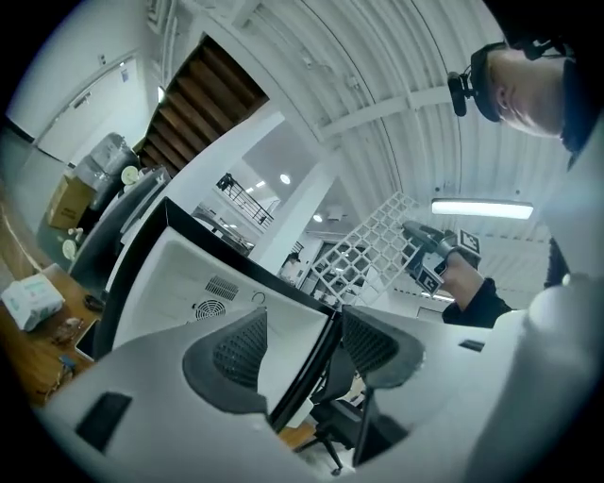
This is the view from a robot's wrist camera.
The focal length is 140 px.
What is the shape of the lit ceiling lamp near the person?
The lamp is a long, narrow rectangle.

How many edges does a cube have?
A cube has twelve edges.

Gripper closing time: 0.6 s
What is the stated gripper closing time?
0.6 s

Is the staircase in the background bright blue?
No, it is brown.

nearer the camera? the surface at 361,190 or the surface at 407,142
the surface at 407,142

The fridge seen at 190,274 closer than 5 inches to the lens? True or false?
false

distance from camera to the surface at 283,331? I need it in inches.
15.1 inches

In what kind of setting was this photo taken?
An indoor workspace.

